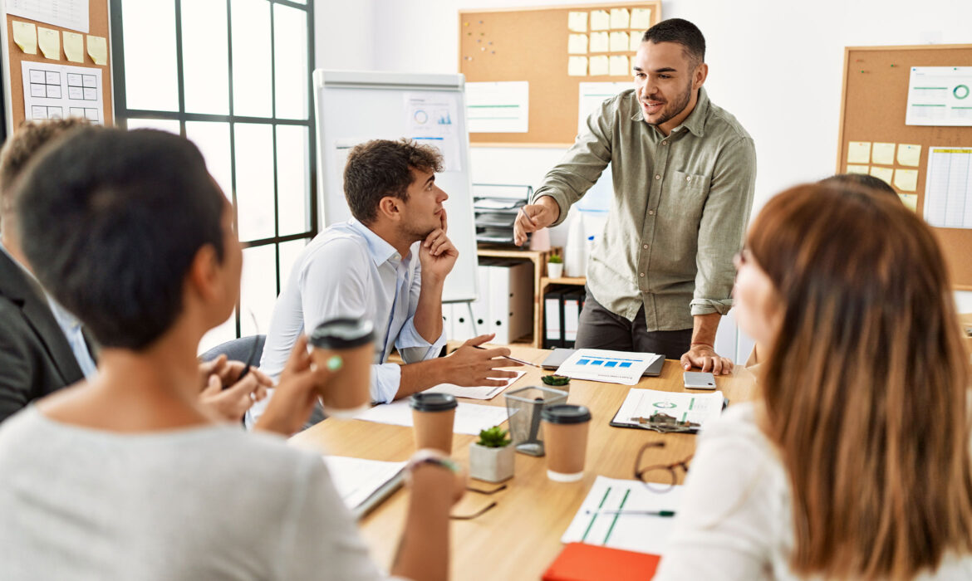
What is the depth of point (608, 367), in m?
2.105
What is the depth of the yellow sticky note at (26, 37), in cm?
234.6
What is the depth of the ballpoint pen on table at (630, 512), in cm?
119.3
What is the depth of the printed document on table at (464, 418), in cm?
168.7
